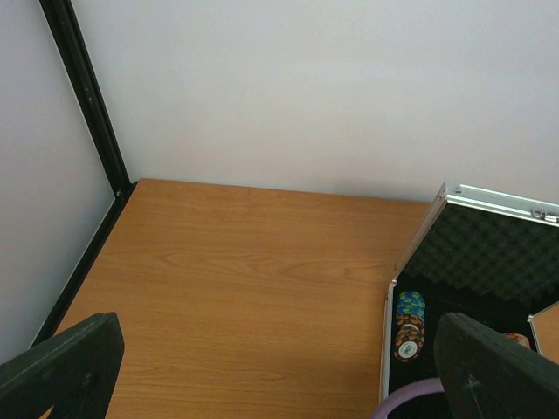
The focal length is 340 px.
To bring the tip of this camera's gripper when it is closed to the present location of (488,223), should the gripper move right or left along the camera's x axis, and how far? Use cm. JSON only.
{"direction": "right", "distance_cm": 23.6}

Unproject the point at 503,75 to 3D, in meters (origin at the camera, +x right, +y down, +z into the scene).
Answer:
(0.352, -0.210, 0.522)

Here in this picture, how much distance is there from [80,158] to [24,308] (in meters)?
0.26

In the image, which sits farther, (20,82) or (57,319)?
(57,319)

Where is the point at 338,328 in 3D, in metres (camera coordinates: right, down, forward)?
(0.092, 0.174, 0.504)

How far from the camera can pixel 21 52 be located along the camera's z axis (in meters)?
0.45

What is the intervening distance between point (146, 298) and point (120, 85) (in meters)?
0.36

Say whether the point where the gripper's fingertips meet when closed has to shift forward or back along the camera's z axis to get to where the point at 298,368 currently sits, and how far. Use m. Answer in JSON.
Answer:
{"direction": "forward", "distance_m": 0.363}

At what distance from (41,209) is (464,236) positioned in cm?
59.0

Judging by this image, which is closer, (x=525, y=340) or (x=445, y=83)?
(x=525, y=340)

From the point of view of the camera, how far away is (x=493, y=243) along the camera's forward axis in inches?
15.90

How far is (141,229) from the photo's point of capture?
61.7 centimetres

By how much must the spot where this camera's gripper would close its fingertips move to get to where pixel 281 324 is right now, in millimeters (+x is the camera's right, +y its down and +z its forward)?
(7, 132, 408)

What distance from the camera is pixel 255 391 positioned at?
43.5 cm

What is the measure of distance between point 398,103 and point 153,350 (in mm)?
535

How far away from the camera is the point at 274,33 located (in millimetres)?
501

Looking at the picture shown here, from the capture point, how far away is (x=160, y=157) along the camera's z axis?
0.68 metres

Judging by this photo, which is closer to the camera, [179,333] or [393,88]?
[179,333]

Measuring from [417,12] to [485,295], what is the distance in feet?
1.37

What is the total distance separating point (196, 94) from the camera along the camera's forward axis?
22.84 inches

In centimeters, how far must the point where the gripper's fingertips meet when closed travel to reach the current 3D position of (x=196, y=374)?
40.7

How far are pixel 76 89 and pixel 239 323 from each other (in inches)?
18.24

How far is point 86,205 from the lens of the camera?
2.059 feet

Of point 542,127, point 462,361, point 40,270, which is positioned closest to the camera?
point 462,361

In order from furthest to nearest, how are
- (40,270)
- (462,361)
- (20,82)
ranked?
(40,270)
(20,82)
(462,361)

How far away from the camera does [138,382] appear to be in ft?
1.42

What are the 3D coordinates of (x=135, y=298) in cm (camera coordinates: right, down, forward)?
(-21.4, 13.2, 51.8)
